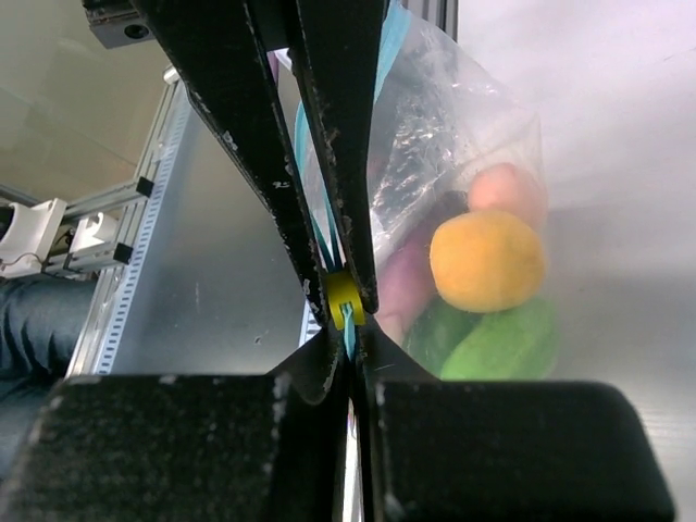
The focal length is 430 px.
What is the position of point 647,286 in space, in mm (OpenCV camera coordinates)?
(205, 16, 293)

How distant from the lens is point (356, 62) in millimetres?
85

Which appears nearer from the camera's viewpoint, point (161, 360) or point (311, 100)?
point (311, 100)

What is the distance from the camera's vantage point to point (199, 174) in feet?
1.990

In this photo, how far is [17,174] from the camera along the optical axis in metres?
0.946

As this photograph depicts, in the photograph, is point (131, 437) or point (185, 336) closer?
point (131, 437)

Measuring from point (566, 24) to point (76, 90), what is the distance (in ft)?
3.432

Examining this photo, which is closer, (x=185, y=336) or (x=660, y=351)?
(x=660, y=351)

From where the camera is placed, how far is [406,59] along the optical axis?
36.3 cm

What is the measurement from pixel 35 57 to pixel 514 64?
1.049 m

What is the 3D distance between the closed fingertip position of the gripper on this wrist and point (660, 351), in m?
0.242

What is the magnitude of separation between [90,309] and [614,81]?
686mm

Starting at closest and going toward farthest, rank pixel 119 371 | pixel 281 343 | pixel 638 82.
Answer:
pixel 638 82, pixel 281 343, pixel 119 371

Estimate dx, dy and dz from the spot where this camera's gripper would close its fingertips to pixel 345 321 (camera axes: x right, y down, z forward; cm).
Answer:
(-0.1, -0.1, -3.2)

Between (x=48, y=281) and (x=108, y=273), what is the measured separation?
187mm

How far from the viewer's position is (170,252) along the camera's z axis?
1.855 feet

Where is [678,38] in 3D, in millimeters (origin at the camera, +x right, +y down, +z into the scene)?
(267, -184, 345)

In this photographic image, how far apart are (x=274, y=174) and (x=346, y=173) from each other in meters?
0.017

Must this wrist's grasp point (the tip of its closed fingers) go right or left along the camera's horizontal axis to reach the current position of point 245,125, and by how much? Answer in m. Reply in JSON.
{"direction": "left", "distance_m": 0.021}

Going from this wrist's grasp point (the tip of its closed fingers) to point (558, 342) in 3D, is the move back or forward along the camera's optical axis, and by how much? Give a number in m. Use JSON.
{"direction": "forward", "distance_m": 0.161}

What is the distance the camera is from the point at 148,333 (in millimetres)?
528

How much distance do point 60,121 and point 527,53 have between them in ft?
3.361

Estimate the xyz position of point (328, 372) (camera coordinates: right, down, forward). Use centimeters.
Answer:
(-0.5, 2.2, 8.4)

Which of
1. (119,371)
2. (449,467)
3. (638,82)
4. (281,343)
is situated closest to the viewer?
(449,467)

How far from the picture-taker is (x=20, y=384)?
70.8cm

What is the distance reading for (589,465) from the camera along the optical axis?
0.100ft

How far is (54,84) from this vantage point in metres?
0.962
